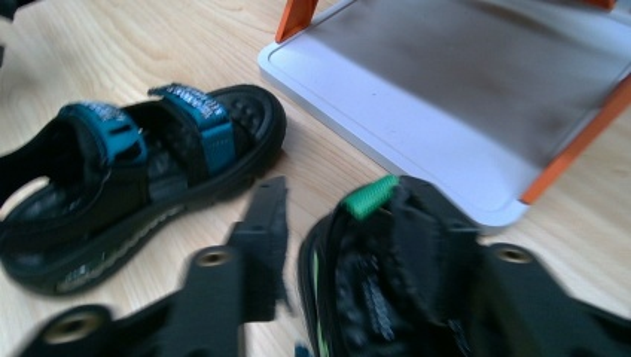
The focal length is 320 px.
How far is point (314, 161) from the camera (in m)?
0.236
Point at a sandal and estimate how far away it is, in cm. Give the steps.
Pixel: (139, 162)
Edges: (89, 103), (164, 221)
Size in pixels = √((164 − 89)² + (221 − 103)²) = 140 px
Physical size ≈ 7.9 cm
Distance from the camera = focal length × physical size ÷ size in pixels = 320 × 7.9 ÷ 140 = 18.1 cm
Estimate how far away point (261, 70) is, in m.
0.285
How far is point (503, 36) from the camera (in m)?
0.279
